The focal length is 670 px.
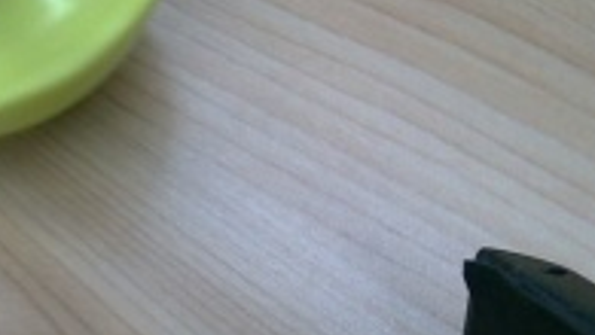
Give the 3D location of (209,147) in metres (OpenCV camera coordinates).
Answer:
(-0.021, -0.005, 0.154)

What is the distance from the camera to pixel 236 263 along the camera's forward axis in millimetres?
143

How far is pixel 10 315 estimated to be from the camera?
0.128 meters

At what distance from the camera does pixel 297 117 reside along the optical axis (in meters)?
0.162

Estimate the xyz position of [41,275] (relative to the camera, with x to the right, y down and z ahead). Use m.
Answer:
(-0.054, 0.023, 0.133)

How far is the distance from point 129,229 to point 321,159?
0.155 feet

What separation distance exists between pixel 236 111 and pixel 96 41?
47mm

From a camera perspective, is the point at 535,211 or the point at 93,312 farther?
the point at 535,211

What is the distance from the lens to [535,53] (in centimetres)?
18.2

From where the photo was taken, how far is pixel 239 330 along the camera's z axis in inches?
5.38

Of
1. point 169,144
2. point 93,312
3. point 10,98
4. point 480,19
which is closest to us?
point 10,98

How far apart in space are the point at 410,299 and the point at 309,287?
22 millimetres

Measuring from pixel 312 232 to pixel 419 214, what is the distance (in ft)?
0.081

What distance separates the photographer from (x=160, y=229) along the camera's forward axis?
143 millimetres

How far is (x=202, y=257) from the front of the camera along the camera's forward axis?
14.2cm

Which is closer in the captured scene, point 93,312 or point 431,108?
point 93,312

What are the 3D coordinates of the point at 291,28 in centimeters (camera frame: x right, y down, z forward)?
(-0.2, -3.4, 17.3)

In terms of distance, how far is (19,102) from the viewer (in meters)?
0.112

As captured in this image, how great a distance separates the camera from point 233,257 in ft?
0.471

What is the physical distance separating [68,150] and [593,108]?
12.6cm

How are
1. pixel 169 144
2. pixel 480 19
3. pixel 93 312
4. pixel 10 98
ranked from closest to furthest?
pixel 10 98
pixel 93 312
pixel 169 144
pixel 480 19

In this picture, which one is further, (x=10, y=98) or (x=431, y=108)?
(x=431, y=108)

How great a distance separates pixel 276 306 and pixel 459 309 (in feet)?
0.129
